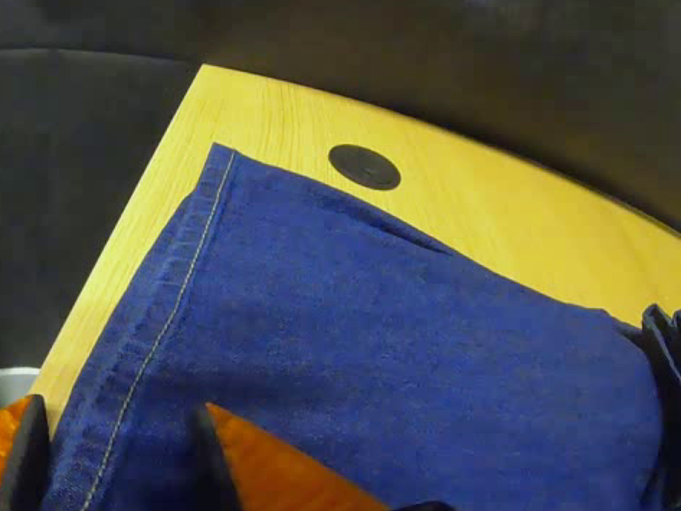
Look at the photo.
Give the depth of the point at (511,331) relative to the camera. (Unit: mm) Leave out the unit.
226
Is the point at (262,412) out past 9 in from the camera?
No
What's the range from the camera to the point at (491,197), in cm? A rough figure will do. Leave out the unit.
31
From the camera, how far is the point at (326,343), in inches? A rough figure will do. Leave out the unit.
7
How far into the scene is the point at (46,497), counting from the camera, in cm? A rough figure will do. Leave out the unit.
9
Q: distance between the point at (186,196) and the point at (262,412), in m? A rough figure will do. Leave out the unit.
0.12
